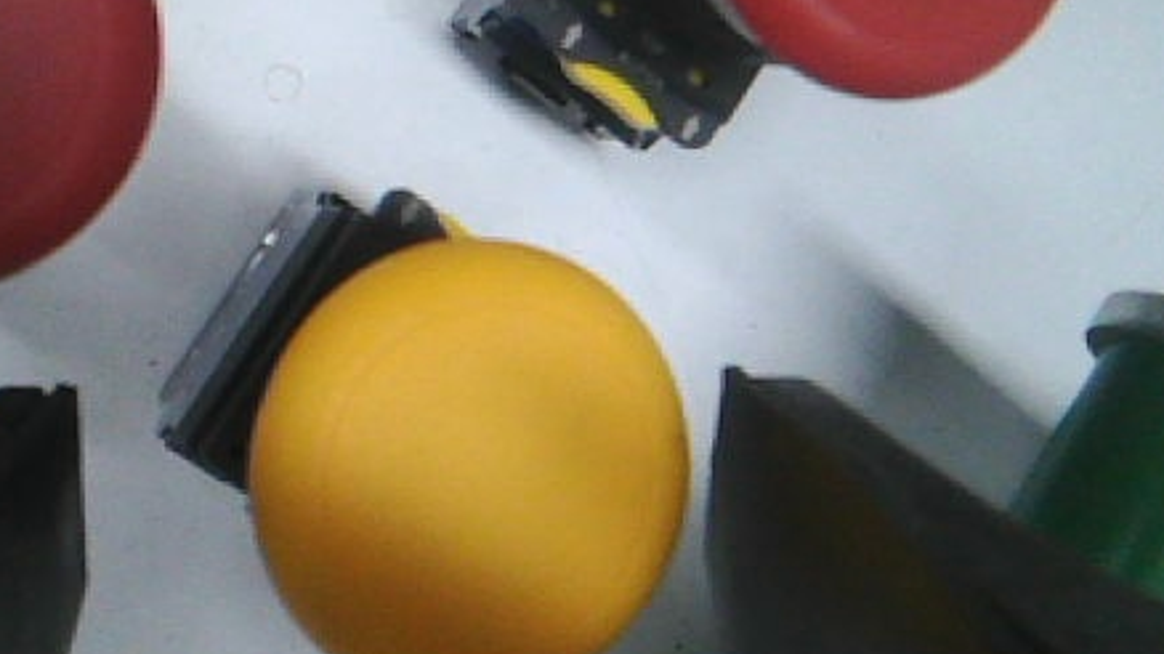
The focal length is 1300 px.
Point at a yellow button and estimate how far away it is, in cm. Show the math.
Pixel: (469, 471)
Edge pixels: (251, 470), (686, 470)
Apparent span = 686 - 251 = 435 px
Real span: about 3.7 cm
Distance from the camera = focal length * real span / apparent span = 1300 * 3.7 / 435 = 11.1 cm
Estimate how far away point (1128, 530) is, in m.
0.134
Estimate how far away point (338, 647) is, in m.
0.106
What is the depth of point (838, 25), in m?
0.116
